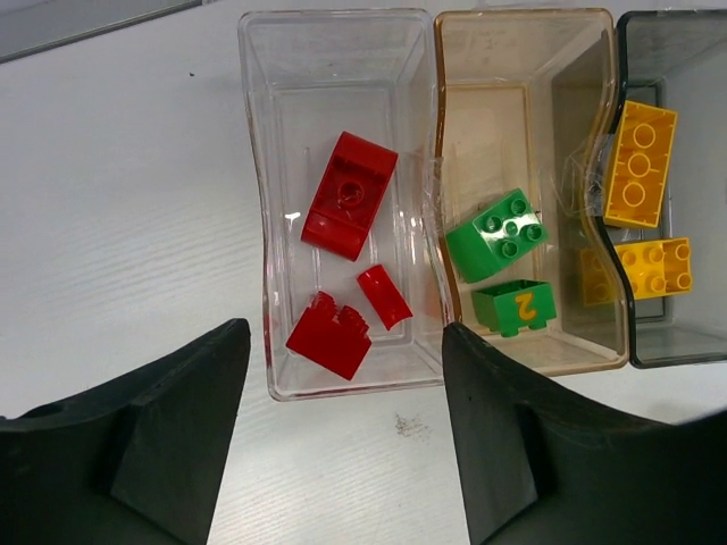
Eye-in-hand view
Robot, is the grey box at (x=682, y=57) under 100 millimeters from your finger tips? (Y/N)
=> N.
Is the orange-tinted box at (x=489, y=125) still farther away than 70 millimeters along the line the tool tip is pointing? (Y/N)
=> Y.
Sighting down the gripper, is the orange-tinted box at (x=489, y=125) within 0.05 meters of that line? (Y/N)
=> N.
